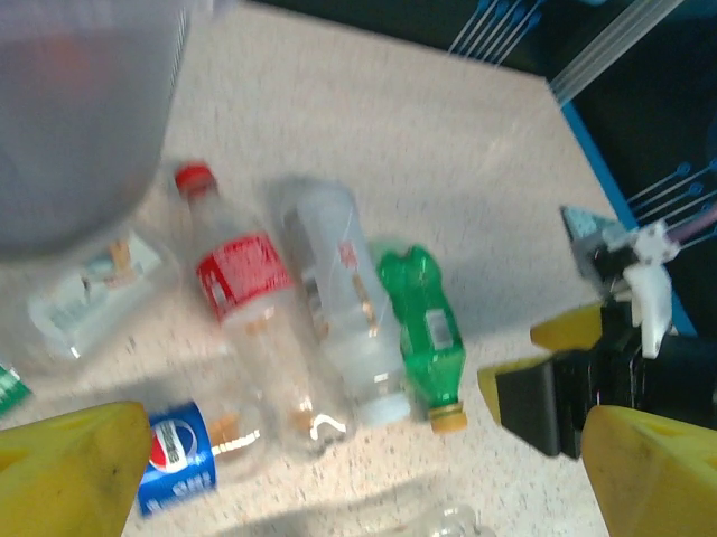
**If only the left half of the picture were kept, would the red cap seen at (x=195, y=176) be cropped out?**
No.

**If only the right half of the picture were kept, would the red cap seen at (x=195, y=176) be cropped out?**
Yes.

